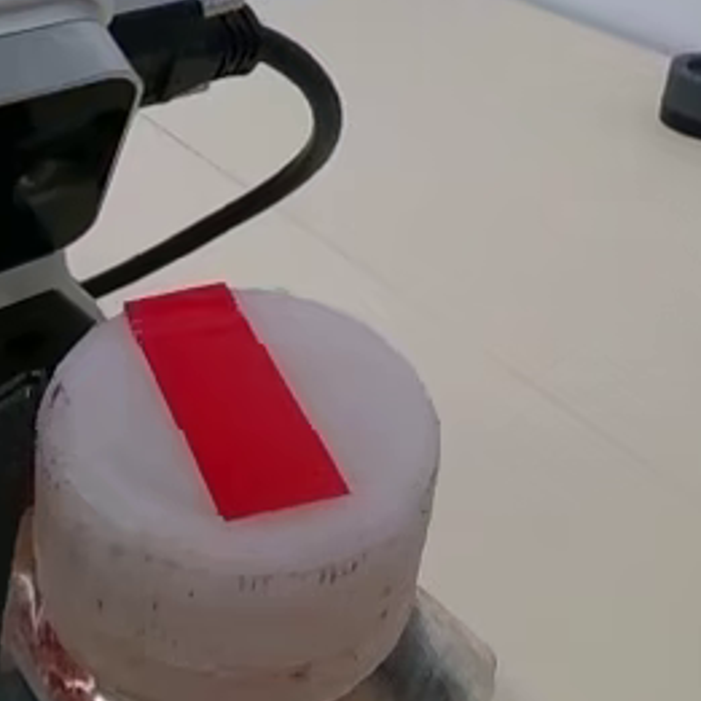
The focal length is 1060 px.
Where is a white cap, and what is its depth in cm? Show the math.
Position in the image: (200, 616)
Endpoints: (35, 498), (427, 516)
Apparent span = sqrt((427 - 35)^2 + (516 - 498)^2) = 392 px
Actual span: about 3.6 cm
Depth = focal length * actual span / apparent span = 1060 * 3.6 / 392 = 9.7 cm
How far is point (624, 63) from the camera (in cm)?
69.1
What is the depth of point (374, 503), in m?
0.093
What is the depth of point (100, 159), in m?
0.137
